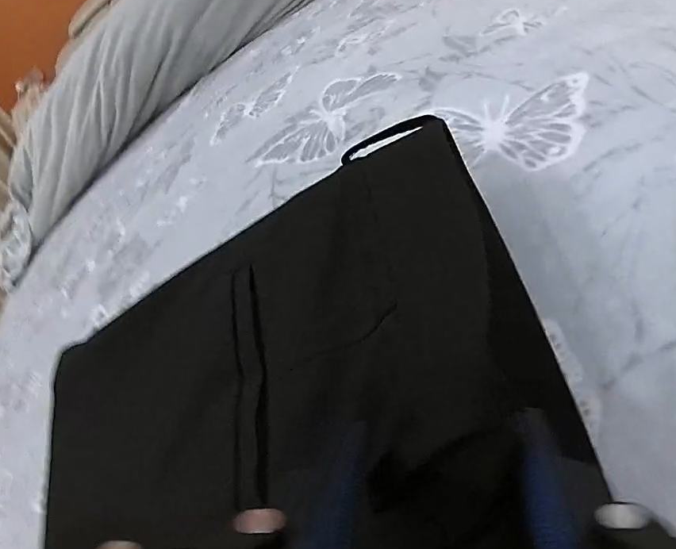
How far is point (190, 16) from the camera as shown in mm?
862

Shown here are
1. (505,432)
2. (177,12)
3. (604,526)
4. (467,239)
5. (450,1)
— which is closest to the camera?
(604,526)

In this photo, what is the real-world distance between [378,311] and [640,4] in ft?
0.957

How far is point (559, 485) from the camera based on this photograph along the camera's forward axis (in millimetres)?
78

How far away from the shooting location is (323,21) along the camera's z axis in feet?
2.213

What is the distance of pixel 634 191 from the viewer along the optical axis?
0.562 feet

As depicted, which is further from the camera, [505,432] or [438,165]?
[438,165]

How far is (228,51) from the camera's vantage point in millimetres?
937

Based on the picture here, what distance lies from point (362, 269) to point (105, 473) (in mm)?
184

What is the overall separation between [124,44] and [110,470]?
0.926 meters

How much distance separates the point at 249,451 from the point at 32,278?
0.945 m

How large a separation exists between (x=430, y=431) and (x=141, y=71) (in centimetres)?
101.3

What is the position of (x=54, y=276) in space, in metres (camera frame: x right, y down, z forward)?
(-0.483, -0.004, 0.726)

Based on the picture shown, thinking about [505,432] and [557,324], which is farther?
[557,324]

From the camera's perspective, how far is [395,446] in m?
0.122

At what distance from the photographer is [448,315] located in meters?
0.137

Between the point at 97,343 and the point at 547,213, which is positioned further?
the point at 97,343

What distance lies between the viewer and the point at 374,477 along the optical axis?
122mm

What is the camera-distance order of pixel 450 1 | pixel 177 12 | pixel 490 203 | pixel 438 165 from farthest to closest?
pixel 177 12 → pixel 450 1 → pixel 490 203 → pixel 438 165

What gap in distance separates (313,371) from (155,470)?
0.102 metres

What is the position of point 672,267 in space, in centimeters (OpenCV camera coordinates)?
(11.5, -0.4, 14.2)

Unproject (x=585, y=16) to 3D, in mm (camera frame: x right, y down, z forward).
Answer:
(164, -189, 281)

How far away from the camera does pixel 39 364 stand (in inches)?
20.27
